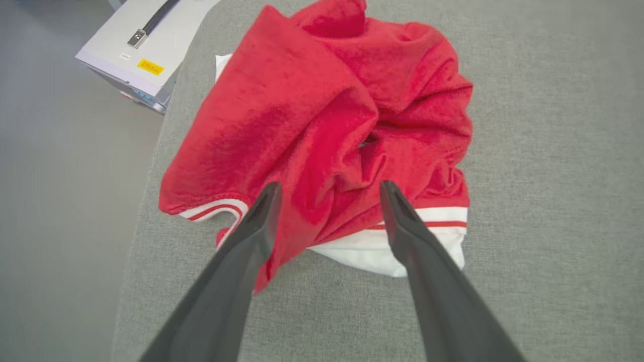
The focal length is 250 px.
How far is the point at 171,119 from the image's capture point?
0.22m

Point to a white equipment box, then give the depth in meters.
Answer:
(135, 50), 0.454 meters

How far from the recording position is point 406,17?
22.2 centimetres

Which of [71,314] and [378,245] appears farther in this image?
[71,314]

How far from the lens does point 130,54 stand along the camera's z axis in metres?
0.45

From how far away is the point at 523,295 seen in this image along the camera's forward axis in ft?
0.49

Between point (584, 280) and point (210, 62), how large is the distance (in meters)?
0.34

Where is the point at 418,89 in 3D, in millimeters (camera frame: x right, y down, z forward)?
(57, -49, 142)

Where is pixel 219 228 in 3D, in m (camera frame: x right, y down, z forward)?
(-0.075, 0.040, 0.180)

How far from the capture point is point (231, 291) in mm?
64

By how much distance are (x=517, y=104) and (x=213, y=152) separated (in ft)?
0.72

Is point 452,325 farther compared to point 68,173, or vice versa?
point 68,173

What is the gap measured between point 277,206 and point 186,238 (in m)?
0.12

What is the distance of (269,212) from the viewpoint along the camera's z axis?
8.9cm

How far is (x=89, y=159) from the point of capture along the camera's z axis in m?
0.60

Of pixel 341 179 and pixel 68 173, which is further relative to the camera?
pixel 68 173

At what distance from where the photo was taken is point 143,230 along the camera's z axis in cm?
19.1

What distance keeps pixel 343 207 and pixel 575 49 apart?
0.25 m

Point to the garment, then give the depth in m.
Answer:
[322, 115], 0.117 m
